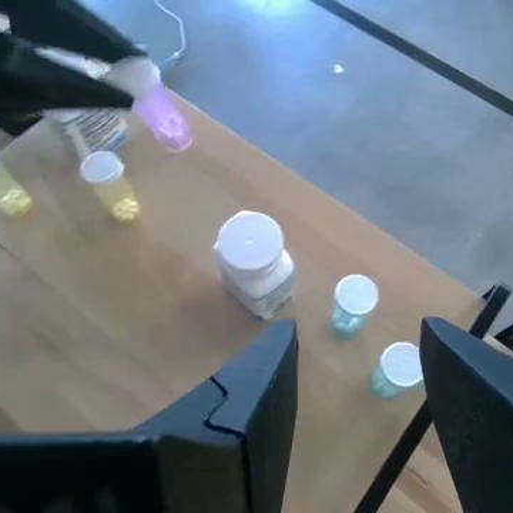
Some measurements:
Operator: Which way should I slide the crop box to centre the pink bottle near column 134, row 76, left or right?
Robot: left
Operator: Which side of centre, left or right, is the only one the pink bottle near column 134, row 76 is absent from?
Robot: right
